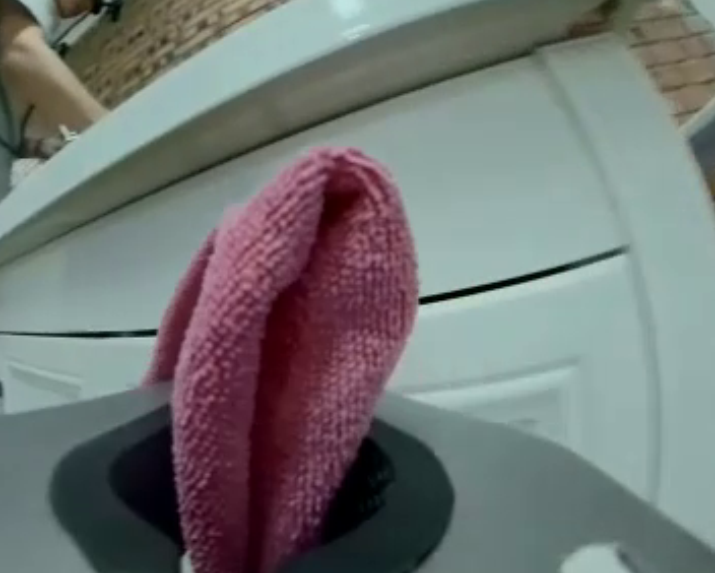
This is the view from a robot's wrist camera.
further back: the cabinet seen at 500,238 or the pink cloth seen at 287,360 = The cabinet
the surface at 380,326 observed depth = 0.07 metres
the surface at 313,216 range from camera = 0.06 metres
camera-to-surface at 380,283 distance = 0.07 metres
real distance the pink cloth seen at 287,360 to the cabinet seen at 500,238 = 0.10 metres
